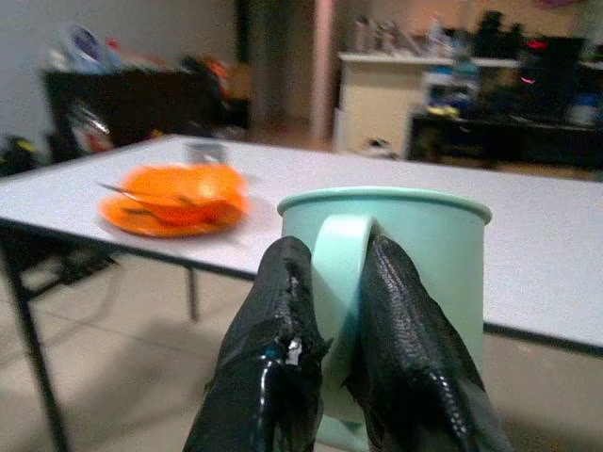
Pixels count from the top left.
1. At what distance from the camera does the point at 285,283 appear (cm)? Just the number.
7.2
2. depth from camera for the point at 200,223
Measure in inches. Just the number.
21.4
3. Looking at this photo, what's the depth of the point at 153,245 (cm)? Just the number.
50.4
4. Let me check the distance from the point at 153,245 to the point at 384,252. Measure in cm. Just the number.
47.6
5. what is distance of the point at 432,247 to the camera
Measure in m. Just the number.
0.106
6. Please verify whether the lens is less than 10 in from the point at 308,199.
yes
